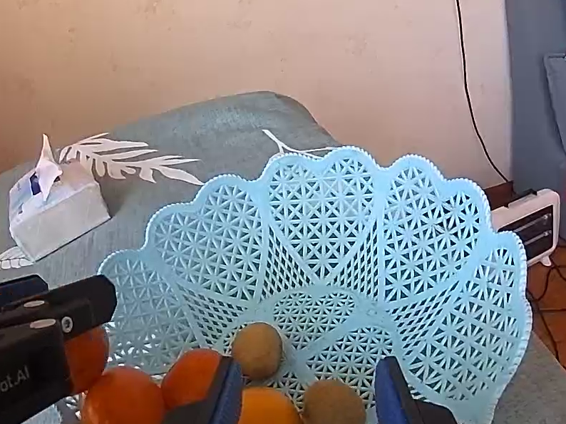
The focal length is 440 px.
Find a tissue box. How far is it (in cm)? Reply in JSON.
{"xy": [42, 226], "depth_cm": 34.7}
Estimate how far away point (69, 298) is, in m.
0.14
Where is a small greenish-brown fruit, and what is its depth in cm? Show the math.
Location: (331, 405)
Edges: (302, 412), (365, 412)
Apparent span = 365 - 302 = 63 px
Actual span ~ 2.5 cm
Depth = focal length * actual span / apparent span = 440 * 2.5 / 63 = 17.5 cm
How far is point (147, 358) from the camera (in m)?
0.23
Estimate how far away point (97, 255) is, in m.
0.34
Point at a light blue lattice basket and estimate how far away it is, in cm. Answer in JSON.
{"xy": [366, 261], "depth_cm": 24.1}
